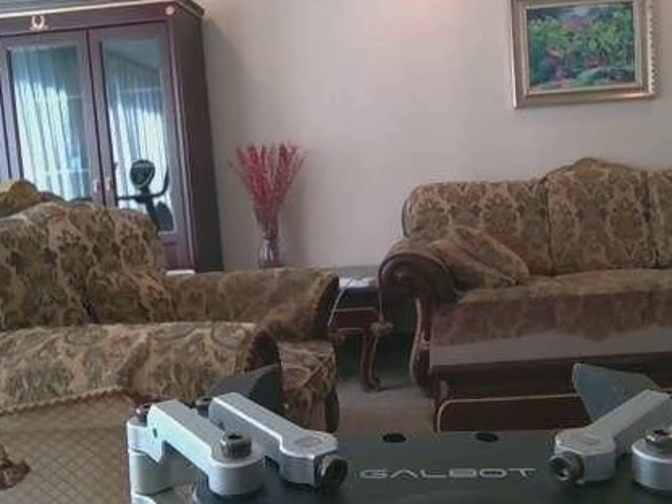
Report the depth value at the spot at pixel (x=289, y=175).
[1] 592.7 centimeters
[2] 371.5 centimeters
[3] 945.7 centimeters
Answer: [2] 371.5 centimeters
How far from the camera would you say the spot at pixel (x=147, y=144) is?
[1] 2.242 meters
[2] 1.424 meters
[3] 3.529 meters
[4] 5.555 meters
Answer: [3] 3.529 meters
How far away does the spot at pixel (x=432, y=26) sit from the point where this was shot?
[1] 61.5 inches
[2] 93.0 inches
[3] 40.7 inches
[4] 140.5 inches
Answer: [4] 140.5 inches
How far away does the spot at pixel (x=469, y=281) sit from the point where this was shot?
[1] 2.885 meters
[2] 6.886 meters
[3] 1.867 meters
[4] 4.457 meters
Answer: [1] 2.885 meters
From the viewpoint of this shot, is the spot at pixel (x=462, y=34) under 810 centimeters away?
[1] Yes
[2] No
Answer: [1] Yes
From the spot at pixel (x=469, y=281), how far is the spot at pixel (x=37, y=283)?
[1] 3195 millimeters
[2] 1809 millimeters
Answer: [2] 1809 millimeters
